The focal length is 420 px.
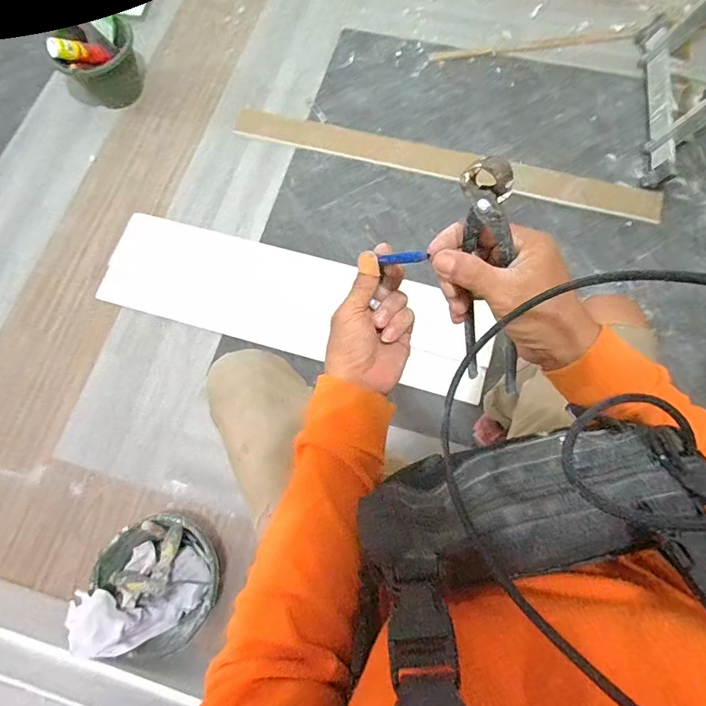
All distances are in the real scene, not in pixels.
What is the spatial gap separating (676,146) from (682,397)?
1234 mm

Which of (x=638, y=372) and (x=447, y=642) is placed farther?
(x=638, y=372)

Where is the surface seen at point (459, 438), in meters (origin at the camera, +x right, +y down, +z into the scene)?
(0.262, 0.210, 1.037)

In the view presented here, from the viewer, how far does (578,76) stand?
1263mm

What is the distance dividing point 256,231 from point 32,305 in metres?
0.664

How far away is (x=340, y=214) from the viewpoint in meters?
1.227

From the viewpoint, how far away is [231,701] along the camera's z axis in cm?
27.4

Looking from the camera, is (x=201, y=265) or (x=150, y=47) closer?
(x=201, y=265)

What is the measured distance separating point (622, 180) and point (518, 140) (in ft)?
1.039

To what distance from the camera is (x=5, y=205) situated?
1282mm

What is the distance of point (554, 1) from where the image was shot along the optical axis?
1384mm

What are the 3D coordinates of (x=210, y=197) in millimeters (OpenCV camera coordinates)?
(-433, -472, 1281)

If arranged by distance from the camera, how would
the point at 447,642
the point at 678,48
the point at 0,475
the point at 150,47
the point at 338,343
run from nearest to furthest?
1. the point at 447,642
2. the point at 338,343
3. the point at 0,475
4. the point at 678,48
5. the point at 150,47

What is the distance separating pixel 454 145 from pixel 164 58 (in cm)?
98.9

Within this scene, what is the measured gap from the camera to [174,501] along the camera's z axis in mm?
1006

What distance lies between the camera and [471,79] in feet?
4.297

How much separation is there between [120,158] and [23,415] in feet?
2.654

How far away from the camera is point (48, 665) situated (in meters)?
0.707

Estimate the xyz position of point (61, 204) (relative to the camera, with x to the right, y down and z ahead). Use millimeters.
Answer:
(-888, -454, 1288)

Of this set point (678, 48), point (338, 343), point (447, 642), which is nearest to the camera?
point (447, 642)

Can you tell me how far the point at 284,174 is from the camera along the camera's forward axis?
4.167 ft

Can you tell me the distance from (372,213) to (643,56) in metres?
0.941

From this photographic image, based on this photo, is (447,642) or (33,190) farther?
(33,190)
